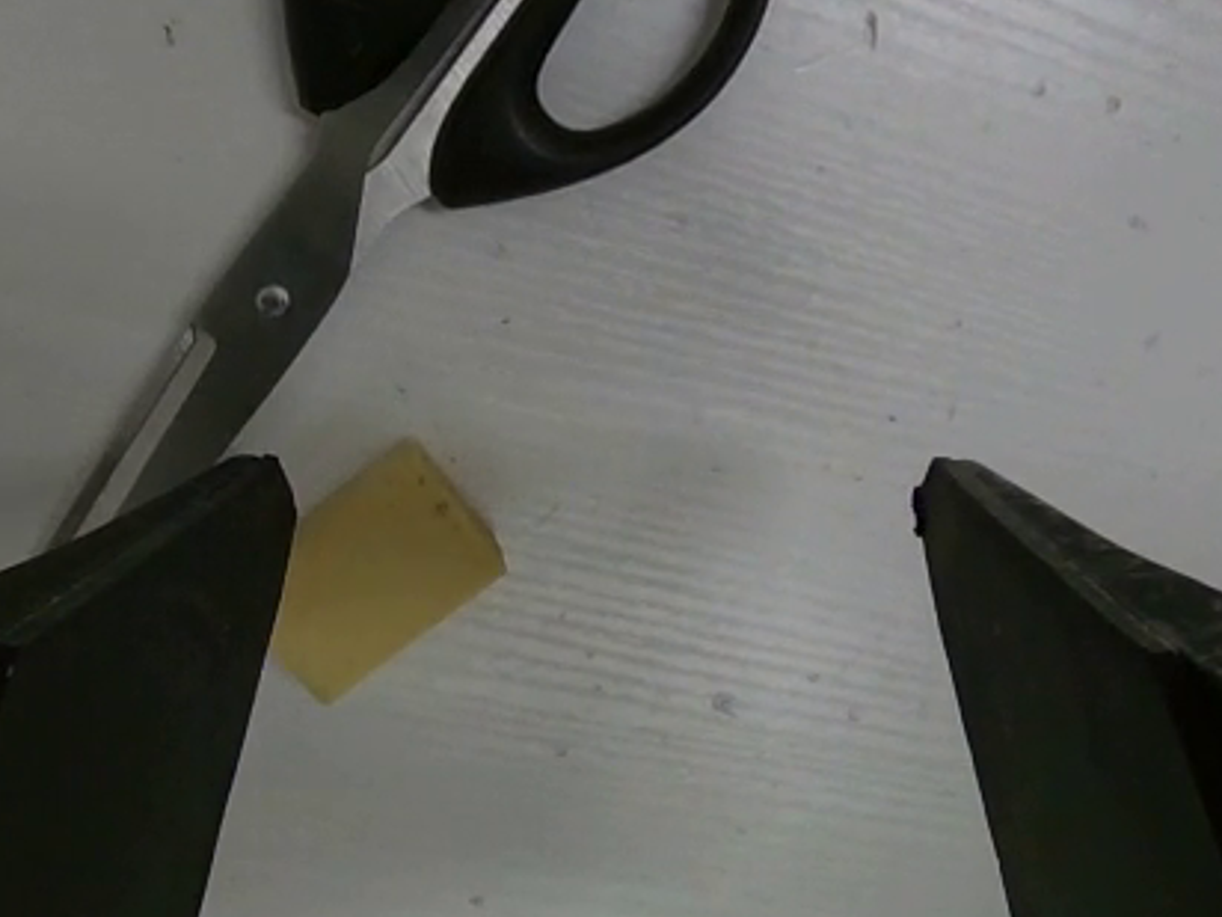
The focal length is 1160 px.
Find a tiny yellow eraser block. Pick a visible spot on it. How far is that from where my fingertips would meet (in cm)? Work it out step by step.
Where the fingertips would meet: pixel (603, 482), depth ≈ 14.9 cm
Tiny yellow eraser block: pixel (392, 547), depth ≈ 16.2 cm
Ahead = object depth - fingertip depth = 16.2 - 14.9 = 1.3 cm
Right of the fingertips ≈ -3.0 cm
Down from the fingertips ≈ 1.1 cm
Distance = sqrt(ahead^2 + right^2 + down^2) = sqrt(1.3^2 + (-3.0)^2 + 1.1^2) = 3.4 cm
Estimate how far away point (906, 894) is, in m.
0.210
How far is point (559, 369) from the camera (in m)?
0.172
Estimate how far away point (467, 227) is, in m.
0.165
